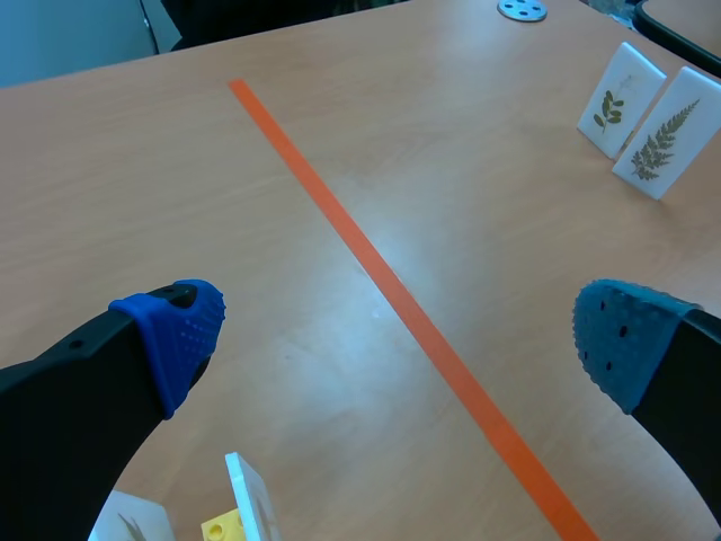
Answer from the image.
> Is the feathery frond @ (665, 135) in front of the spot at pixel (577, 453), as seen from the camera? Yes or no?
No
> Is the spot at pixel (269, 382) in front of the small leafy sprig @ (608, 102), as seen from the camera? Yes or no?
Yes
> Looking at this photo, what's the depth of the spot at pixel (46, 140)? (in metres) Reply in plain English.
In camera coordinates, the spot at pixel (46, 140) has a depth of 0.438 metres.
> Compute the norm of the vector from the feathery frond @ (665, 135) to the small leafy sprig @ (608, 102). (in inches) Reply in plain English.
distance from the feathery frond @ (665, 135) to the small leafy sprig @ (608, 102) is roughly 2.9 inches
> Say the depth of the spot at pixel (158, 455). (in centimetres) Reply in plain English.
The camera is separated from the spot at pixel (158, 455) by 27.9 centimetres.
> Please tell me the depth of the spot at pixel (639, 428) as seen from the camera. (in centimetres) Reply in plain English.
The camera is separated from the spot at pixel (639, 428) by 30.7 centimetres.
